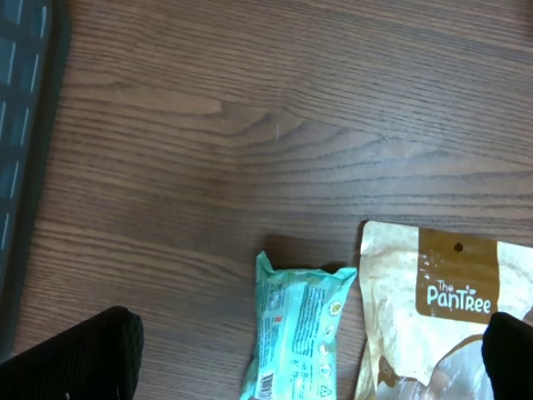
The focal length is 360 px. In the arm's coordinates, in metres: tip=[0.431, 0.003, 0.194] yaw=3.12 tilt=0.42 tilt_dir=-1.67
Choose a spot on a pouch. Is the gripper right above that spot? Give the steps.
Pouch: at (453, 311)
Going straight down, the gripper lands at: (300, 233)
Offset right in the picture ≈ 0.115 m
Offset up in the picture ≈ -0.056 m
Picture right, in the arm's axes = (cos(yaw), sin(yaw)) = (cos(3.12), sin(3.12)) = (-1.000, 0.022)
Picture up, in the arm's axes = (-sin(yaw), cos(yaw)) = (-0.022, -1.000)
Move = offset right * picture right + offset up * picture up = 0.115 * (-1.000, 0.022) + (-0.056) * (-0.022, -1.000) = (-0.114, 0.059) m
Target = tip + move = (0.431, 0.003) + (-0.114, 0.059) = (0.317, 0.062) m
Distance to move = sqrt((-0.114)^2 + 0.059^2) = 0.128 m
Lined up (within 0.02 m)? 0.128 >= 0.02, so no
